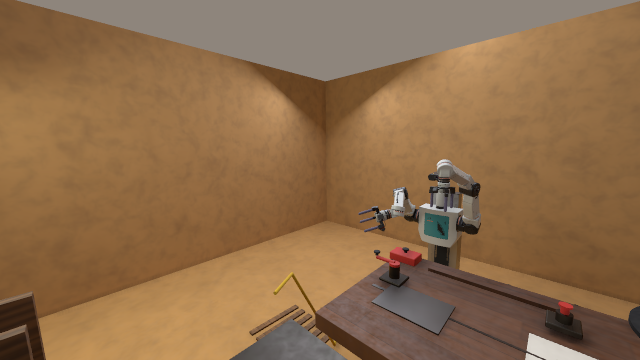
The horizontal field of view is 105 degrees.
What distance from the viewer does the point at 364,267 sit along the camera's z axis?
317.4 centimetres

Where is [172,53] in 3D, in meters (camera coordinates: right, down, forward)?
(-1.736, -1.488, 2.894)

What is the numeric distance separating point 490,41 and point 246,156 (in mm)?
3493

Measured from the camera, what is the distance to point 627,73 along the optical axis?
227.8cm

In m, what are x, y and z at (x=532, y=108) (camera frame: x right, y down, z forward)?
(2.382, -0.801, 2.757)

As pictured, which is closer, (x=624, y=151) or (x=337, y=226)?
(x=624, y=151)

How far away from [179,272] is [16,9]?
2.90 meters

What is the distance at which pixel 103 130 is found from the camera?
251.4cm

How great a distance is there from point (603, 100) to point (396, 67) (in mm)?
2311

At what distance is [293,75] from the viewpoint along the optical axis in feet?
13.81

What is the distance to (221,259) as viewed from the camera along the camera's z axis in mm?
3455

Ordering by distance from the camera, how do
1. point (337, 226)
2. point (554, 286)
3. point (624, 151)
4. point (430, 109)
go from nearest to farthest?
point (624, 151)
point (554, 286)
point (430, 109)
point (337, 226)

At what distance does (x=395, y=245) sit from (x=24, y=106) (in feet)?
14.57

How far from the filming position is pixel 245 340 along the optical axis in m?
2.01

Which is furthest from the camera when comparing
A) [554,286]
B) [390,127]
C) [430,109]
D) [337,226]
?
[337,226]

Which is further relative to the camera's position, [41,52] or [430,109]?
[430,109]

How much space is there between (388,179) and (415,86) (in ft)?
4.82

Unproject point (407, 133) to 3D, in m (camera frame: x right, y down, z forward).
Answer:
(1.342, -0.713, 3.774)

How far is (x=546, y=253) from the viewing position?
281.0cm

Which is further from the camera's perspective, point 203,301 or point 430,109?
point 430,109

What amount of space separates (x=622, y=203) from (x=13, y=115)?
560.1 centimetres

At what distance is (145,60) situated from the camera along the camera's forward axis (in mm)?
2715

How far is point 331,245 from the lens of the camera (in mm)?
3886
